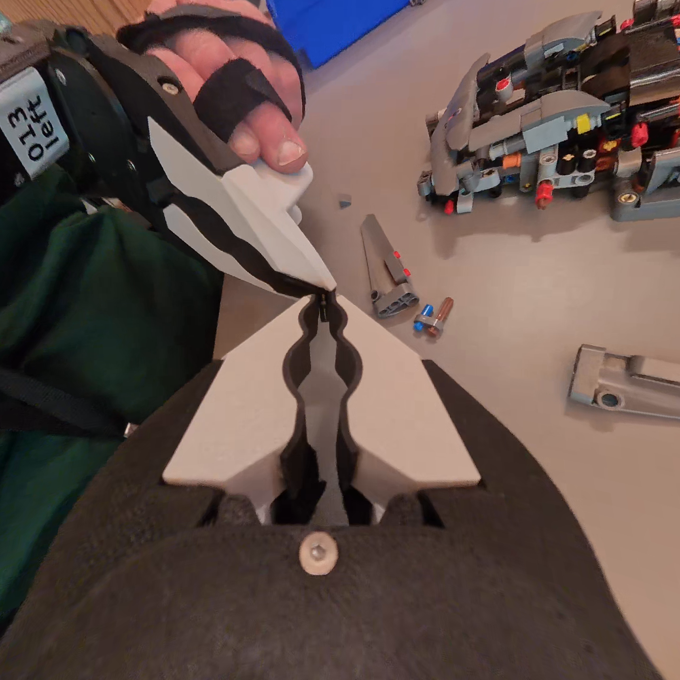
The smooth grey-beige tabletop located at [481, 360] appears at a camera distance of 16.5 cm.
A string stretched from pixel [490, 223] to the smooth grey-beige tabletop located at [481, 360] would measure 8.6 cm.
Of pixel [397, 77] and pixel [602, 409], the lower depth value goes to pixel [602, 409].
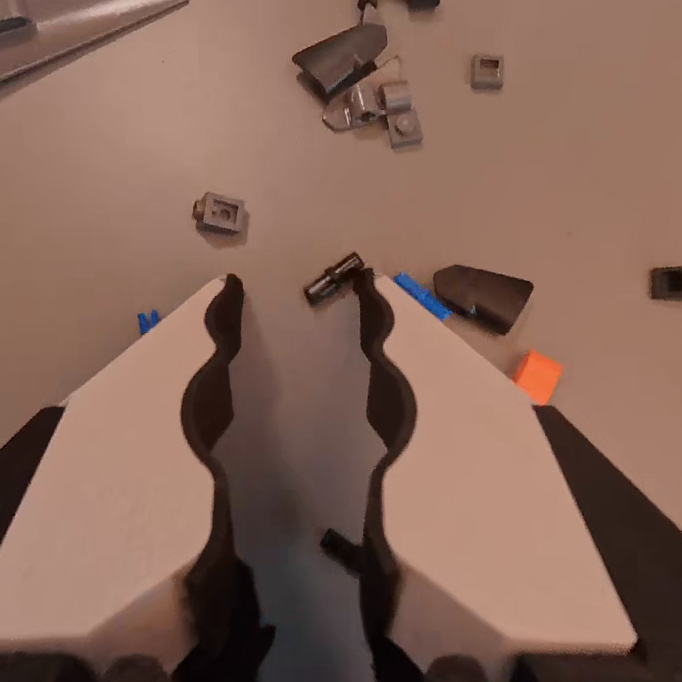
The small black pin located at [332, 277] appears at a camera distance of 15.2 cm.
A string stretched from pixel [580, 48] to the small black pin located at [332, 277] would measure 9.1 cm.
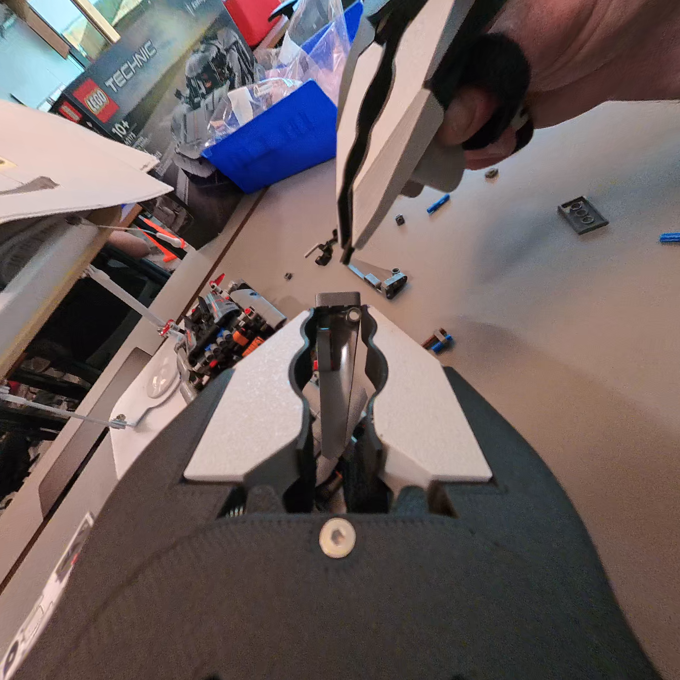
The long grey Lego panel located at [335, 371] appears at a camera distance of 15.2 cm.
A string stretched from the long grey Lego panel located at [335, 371] to pixel [522, 30] would measure 17.2 cm.
